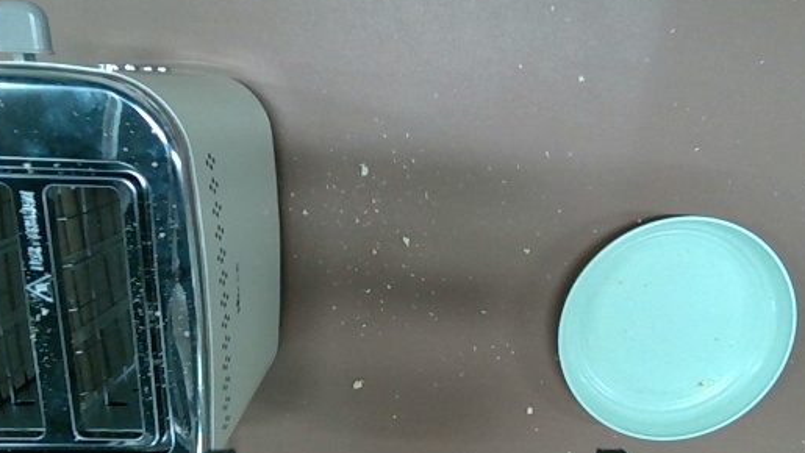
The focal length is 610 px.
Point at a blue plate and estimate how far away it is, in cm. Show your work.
Location: (679, 316)
Edge pixels: (567, 382), (787, 273)
Size in pixels = √((787 − 567)² + (382 − 273)²) = 246 px
True size ≈ 20.1 cm
Depth = focal length × true size / size in pixels = 610 × 20.1 / 246 = 49.8 cm
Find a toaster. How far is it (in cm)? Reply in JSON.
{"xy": [64, 389], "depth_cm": 31.3}
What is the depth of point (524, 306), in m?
0.509
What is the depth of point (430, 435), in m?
0.536
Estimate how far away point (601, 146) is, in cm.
47.8
